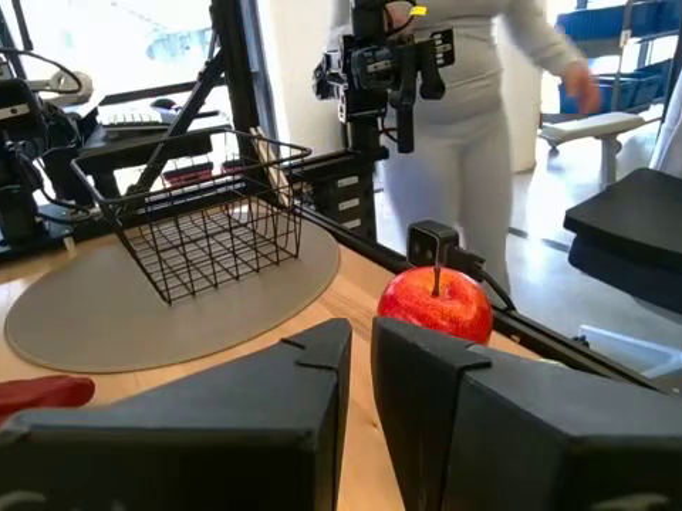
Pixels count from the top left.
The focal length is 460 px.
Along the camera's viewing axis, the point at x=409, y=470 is 0.08m out.
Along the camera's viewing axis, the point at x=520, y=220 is 2.54m out.
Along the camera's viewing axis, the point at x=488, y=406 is 0.05m out.
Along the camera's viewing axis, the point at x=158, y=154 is 0.70m out.
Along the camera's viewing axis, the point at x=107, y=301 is 0.49m out.
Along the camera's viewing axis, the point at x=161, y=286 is 0.52m out.
